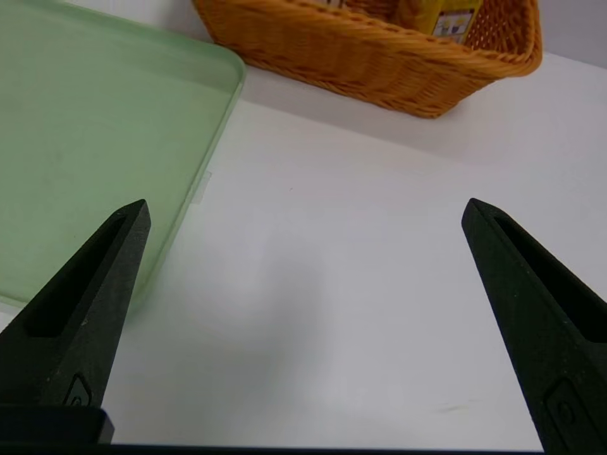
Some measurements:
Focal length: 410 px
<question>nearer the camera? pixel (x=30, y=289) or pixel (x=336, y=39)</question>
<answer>pixel (x=30, y=289)</answer>
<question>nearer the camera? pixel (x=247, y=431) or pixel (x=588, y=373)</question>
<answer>pixel (x=588, y=373)</answer>
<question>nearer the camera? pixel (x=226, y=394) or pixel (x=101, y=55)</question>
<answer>pixel (x=226, y=394)</answer>
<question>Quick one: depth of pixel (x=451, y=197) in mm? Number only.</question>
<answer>343</answer>
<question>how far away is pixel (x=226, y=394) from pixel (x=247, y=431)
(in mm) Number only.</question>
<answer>23</answer>
